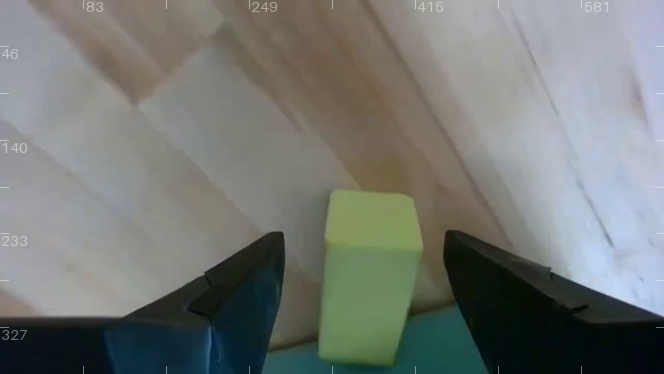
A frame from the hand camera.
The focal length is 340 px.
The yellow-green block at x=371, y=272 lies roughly 1.3 centimeters from the fingertips.
